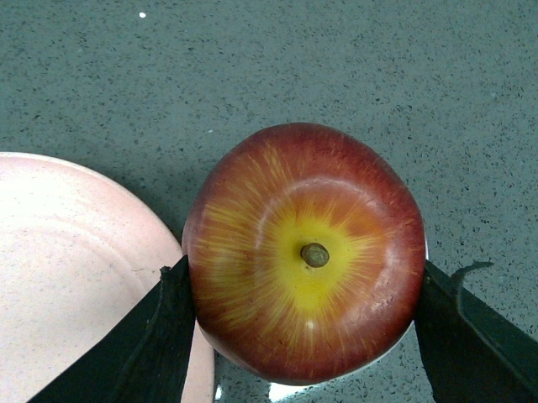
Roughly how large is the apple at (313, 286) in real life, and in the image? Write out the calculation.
True size ≈ 6.9 cm
Endpoints: (281, 125), (331, 377)
Apparent size = √((331 - 281)² + (377 - 125)²) = 257 px
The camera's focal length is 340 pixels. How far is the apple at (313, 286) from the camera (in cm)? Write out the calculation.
Depth = focal length × true size / apparent size = 340 × 6.9 / 257 = 9.1 cm
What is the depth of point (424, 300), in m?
0.087
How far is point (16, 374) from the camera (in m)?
0.166
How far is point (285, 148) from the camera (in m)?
0.091
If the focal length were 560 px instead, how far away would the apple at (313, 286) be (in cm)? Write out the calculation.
Depth = focal length × true size / apparent size = 560 × 6.9 / 257 = 15.0 cm
